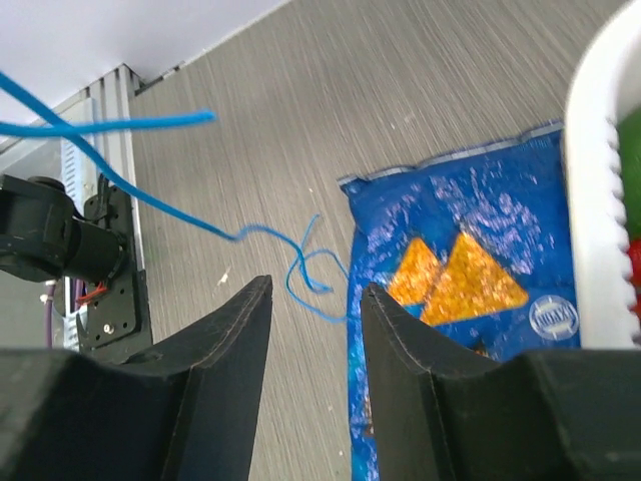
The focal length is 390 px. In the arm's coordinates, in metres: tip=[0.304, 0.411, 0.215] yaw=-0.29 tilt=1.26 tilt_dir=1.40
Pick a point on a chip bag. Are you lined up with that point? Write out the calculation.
Chip bag: pixel (462, 232)
Where the gripper would land if lowered straight down: (401, 342)
Error right in the image ≈ 0.056 m
Error up in the image ≈ 0.074 m
Image right, in the arm's axes = (cos(yaw), sin(yaw)) = (cos(-0.29), sin(-0.29)) = (0.958, -0.286)
Image up, in the arm's axes = (-sin(yaw), cos(yaw)) = (0.286, 0.958)
Move = error right * image right + error up * image up = 0.056 * (0.958, -0.286) + 0.074 * (0.286, 0.958) = (0.075, 0.055) m
New position = tip + move = (0.304, 0.411) + (0.075, 0.055) = (0.379, 0.466) m
Length of the move = sqrt(0.075^2 + 0.055^2) = 0.093 m
Lined up (within 0.02 m)? 0.093 >= 0.02, so no
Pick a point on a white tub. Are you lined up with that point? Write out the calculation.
White tub: pixel (606, 84)
Where the gripper would land if lowered straight down: (401, 342)
Error right in the image ≈ 0.125 m
Error up in the image ≈ 0.094 m
Image right, in the arm's axes = (cos(yaw), sin(yaw)) = (cos(-0.29), sin(-0.29)) = (0.958, -0.286)
Image up, in the arm's axes = (-sin(yaw), cos(yaw)) = (0.286, 0.958)
Move = error right * image right + error up * image up = 0.125 * (0.958, -0.286) + 0.094 * (0.286, 0.958) = (0.147, 0.054) m
New position = tip + move = (0.304, 0.411) + (0.147, 0.054) = (0.451, 0.465) m
Length of the move = sqrt(0.147^2 + 0.054^2) = 0.157 m
Lined up (within 0.02 m)? 0.157 >= 0.02, so no
